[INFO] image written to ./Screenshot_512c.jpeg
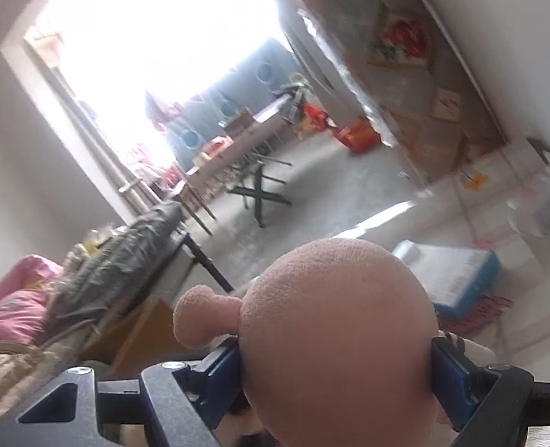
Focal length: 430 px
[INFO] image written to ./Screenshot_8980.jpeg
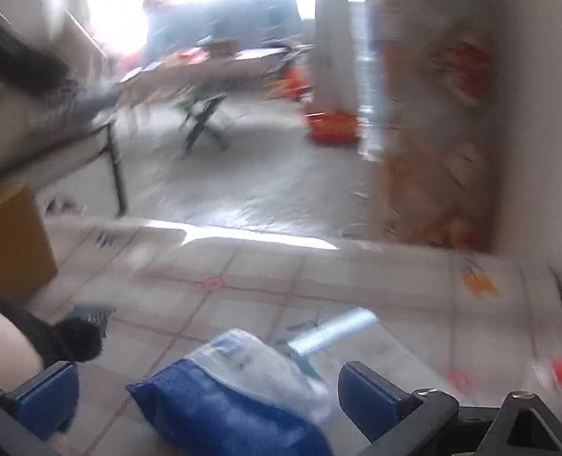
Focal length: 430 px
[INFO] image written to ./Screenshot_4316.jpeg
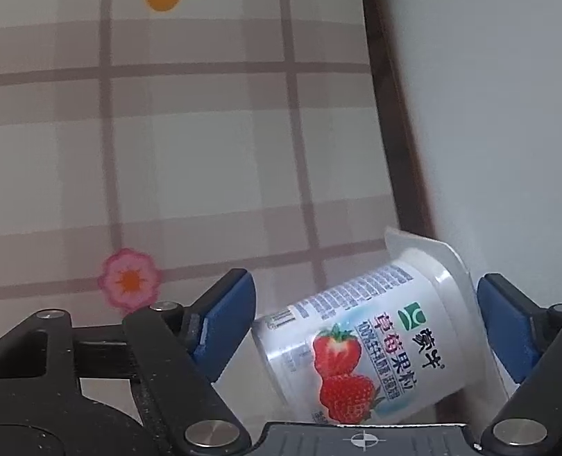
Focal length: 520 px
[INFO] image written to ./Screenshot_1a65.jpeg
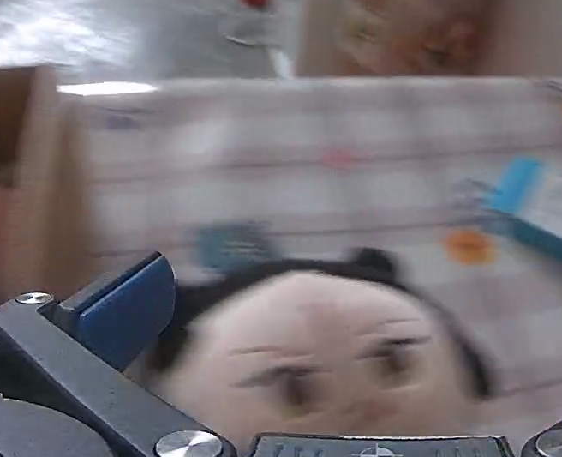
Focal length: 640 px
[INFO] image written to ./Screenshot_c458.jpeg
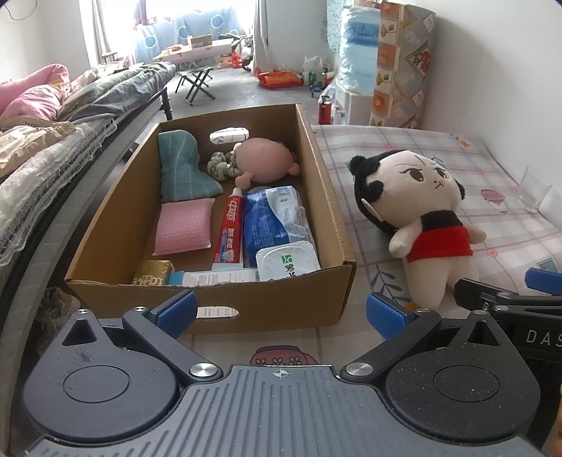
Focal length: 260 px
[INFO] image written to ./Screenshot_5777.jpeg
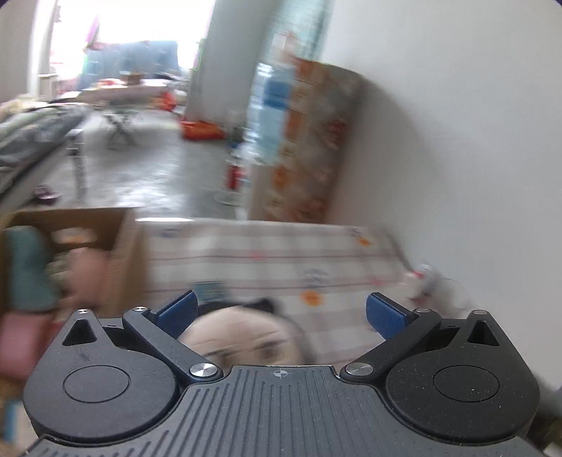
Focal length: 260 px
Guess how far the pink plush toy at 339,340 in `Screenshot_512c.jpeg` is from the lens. 0.4 ft
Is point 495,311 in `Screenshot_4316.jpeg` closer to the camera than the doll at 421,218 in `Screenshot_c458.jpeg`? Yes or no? yes
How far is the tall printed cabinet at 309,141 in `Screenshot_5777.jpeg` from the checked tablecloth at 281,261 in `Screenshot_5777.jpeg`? 1.3 ft
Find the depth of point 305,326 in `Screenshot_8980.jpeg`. 1.1 ft
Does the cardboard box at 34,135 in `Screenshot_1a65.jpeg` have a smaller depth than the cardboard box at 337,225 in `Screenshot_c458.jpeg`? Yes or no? no
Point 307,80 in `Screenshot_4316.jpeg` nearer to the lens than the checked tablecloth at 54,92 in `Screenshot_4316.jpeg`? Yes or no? no
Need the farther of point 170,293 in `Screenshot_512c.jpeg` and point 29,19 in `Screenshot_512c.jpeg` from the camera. point 29,19 in `Screenshot_512c.jpeg`
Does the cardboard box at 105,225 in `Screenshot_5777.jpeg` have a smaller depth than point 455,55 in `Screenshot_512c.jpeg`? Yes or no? yes
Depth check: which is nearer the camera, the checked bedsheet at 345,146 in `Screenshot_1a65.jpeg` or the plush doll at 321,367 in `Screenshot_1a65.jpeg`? the plush doll
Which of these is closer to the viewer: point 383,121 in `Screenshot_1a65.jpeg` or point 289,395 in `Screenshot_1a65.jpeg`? point 289,395 in `Screenshot_1a65.jpeg`
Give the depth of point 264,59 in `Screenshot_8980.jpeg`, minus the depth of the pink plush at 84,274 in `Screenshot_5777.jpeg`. 7.0 ft
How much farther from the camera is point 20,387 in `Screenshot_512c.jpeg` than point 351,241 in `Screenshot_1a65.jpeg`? 1.4 ft
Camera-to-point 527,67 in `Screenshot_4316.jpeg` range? 0.5 ft
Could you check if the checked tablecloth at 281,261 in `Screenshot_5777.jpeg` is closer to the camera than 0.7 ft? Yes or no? no
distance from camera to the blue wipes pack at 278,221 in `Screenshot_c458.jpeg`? 1.1 ft
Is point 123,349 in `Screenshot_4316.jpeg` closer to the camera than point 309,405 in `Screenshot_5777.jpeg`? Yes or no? no
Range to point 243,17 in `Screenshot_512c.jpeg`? 11.3 ft
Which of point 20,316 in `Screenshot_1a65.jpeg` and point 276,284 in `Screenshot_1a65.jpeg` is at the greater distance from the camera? point 276,284 in `Screenshot_1a65.jpeg`
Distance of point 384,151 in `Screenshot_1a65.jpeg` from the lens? 1.7 ft
